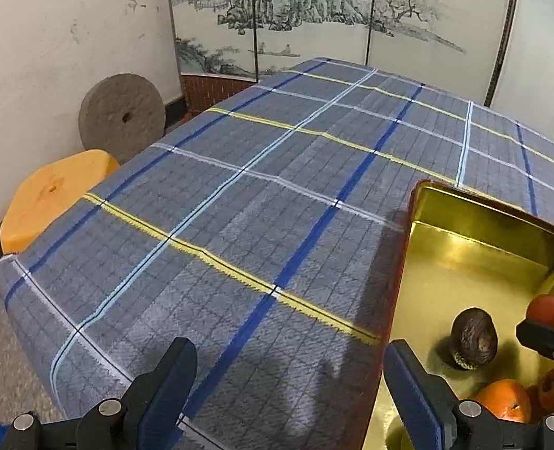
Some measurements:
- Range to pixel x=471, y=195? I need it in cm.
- 22.5 cm.
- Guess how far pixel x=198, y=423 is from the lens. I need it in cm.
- 15.4 cm.
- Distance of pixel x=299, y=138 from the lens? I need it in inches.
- 14.7 in.
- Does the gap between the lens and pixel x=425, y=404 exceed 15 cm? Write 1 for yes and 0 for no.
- 0
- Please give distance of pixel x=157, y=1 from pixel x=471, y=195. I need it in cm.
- 172.4 cm.
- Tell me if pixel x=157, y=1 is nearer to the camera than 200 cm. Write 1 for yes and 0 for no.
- 1
